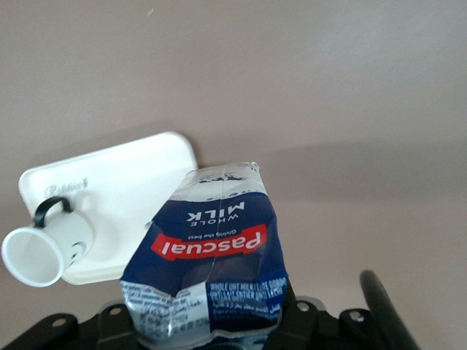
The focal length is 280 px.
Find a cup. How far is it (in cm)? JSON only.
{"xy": [38, 251], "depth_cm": 45.7}
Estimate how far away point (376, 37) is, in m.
0.350
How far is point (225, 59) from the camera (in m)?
0.380
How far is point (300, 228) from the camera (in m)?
0.435
